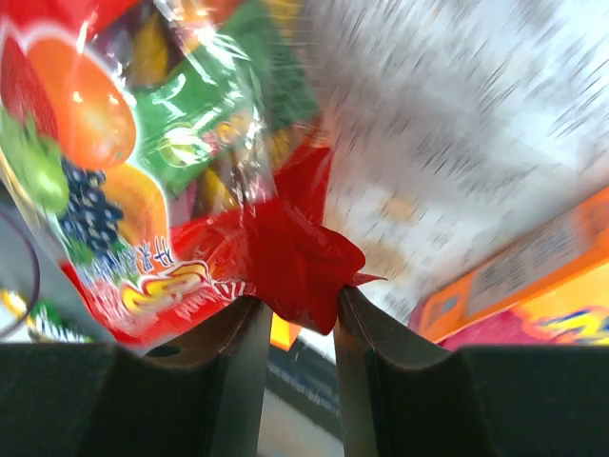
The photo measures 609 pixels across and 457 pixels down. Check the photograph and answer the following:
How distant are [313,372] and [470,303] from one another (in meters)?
0.190

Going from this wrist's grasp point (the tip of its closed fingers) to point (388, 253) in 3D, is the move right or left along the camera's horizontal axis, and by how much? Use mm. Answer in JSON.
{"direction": "right", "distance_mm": 46}

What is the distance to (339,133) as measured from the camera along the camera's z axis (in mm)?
171

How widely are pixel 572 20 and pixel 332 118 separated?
8.9 cm

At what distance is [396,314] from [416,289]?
0.087 feet

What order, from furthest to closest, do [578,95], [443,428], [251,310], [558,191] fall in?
[558,191] → [578,95] → [251,310] → [443,428]

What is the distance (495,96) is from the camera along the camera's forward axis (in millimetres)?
134

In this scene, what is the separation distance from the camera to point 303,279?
0.122 metres

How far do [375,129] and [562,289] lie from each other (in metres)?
0.093

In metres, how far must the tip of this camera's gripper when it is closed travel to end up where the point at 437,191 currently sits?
0.073

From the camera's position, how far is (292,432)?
415 mm

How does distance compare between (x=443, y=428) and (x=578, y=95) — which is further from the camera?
(x=578, y=95)

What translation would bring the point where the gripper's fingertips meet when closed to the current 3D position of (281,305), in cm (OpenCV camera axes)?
(-0.7, 0.5, -2.3)

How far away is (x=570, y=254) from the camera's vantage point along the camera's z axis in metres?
0.121

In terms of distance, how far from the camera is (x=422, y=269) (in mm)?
195

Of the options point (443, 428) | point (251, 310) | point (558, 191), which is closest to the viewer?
point (443, 428)

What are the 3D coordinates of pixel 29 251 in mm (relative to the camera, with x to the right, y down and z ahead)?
(-363, 25, 487)

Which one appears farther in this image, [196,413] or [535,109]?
[535,109]

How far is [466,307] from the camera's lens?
6.21 inches

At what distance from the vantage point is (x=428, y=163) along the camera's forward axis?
16.0cm

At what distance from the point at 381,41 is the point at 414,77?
19 mm

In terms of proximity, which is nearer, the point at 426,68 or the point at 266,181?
the point at 266,181

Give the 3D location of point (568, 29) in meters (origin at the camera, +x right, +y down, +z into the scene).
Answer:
(0.081, -0.062, 0.114)

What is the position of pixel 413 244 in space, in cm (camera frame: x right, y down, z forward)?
(5.5, 0.6, 18.8)

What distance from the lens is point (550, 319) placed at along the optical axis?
12.8 centimetres

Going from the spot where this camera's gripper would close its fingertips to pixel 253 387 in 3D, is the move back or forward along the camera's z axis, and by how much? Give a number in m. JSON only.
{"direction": "back", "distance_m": 0.054}

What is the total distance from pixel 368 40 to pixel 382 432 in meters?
0.135
